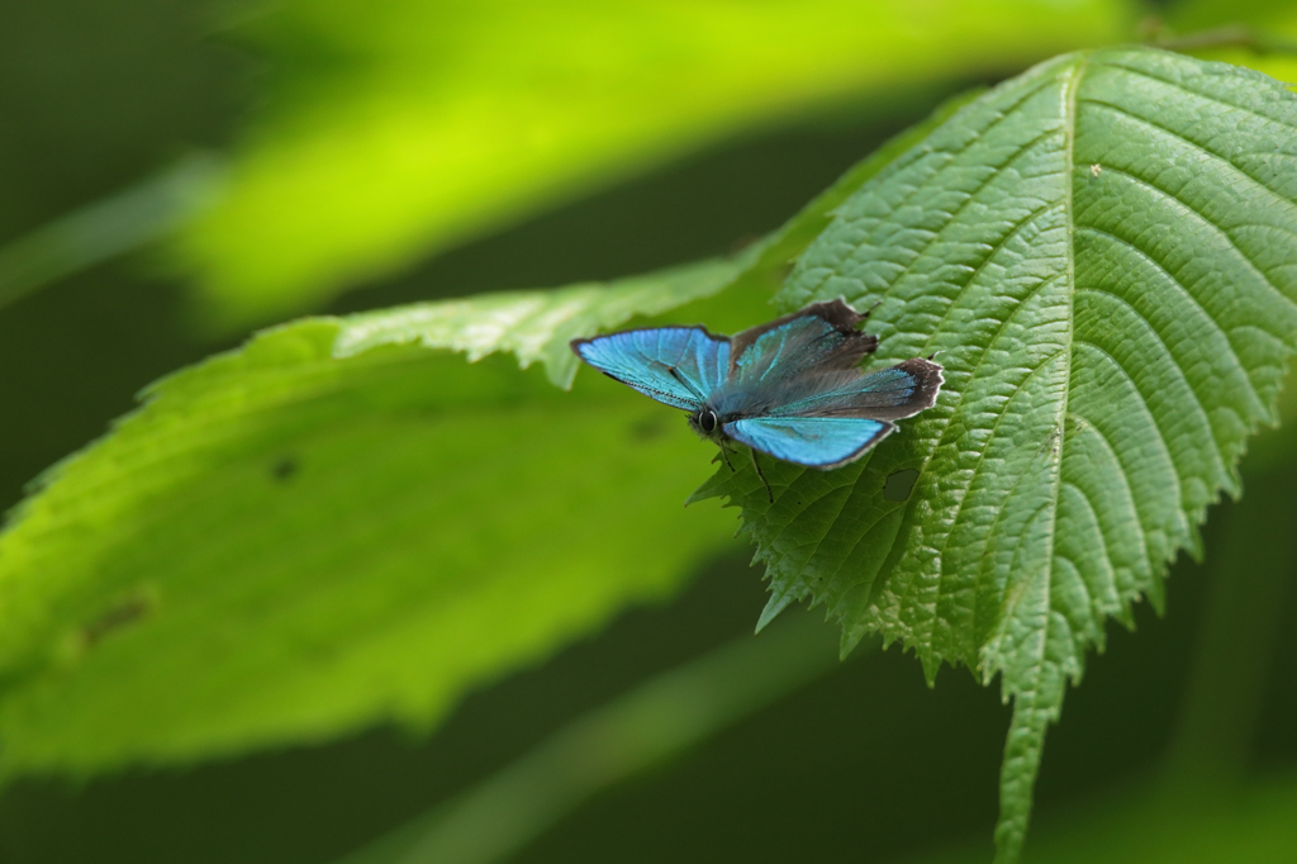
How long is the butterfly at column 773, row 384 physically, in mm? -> Measured end to end, the butterfly at column 773, row 384 is approximately 34 mm.
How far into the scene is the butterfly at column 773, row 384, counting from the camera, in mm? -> Seen from the camera, the butterfly at column 773, row 384 lies at a depth of 141 mm.
